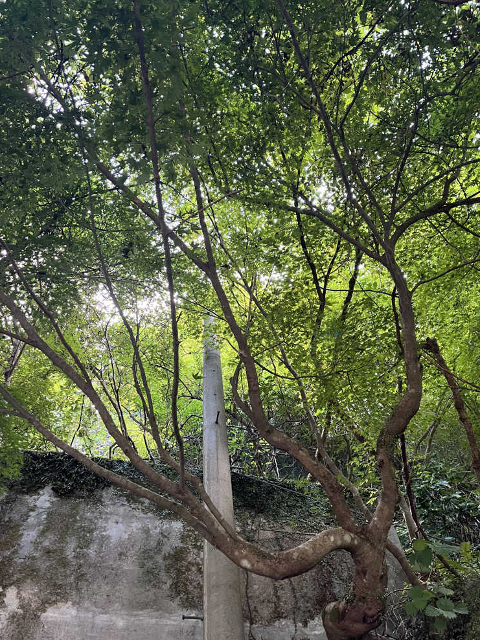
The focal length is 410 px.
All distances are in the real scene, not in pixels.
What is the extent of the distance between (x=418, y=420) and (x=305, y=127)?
421cm

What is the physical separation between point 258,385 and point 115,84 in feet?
7.33

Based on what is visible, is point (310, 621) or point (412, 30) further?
point (310, 621)

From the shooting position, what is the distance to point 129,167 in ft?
7.79

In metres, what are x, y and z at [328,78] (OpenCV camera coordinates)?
(0.78, -2.11, 3.59)

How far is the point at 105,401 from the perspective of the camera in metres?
9.14

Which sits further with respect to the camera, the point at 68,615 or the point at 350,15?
the point at 68,615

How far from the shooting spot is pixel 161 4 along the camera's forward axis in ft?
7.21

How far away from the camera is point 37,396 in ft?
23.4

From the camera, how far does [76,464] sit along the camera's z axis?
5330 millimetres

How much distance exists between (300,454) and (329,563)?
2.32 m

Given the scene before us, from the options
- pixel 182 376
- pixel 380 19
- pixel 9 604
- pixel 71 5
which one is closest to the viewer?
pixel 71 5

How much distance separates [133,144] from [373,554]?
10.9 ft

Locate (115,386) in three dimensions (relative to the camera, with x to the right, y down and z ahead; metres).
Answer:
(-2.26, 1.21, 7.50)

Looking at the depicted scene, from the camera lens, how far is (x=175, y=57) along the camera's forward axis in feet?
7.34

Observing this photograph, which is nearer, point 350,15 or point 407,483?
point 350,15

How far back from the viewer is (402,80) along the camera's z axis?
11.6 ft

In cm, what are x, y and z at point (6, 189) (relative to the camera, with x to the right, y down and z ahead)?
(-183, -102, 322)

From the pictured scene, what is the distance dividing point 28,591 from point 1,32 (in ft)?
15.8

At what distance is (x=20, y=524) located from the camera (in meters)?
4.64

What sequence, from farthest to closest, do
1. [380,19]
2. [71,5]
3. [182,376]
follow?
1. [182,376]
2. [380,19]
3. [71,5]

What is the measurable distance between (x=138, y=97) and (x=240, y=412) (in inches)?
254

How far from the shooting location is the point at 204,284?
16.0ft
